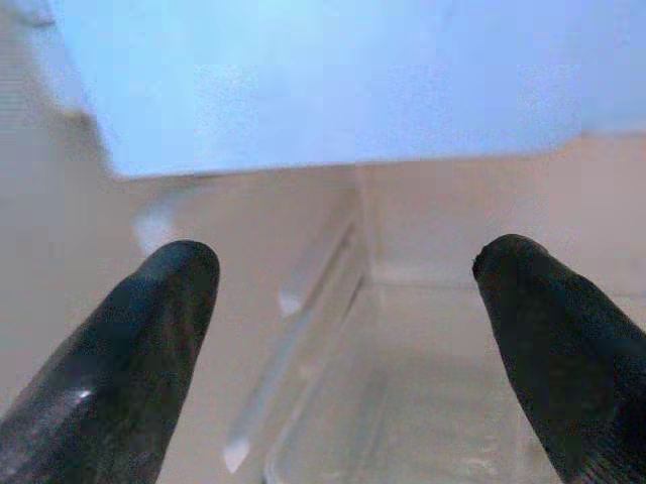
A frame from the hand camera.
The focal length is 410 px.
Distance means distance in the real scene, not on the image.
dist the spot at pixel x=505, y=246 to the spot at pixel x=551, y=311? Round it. approximately 1 inch
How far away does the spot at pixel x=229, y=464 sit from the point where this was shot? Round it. approximately 9 inches
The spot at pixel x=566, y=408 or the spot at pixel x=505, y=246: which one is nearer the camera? the spot at pixel x=566, y=408
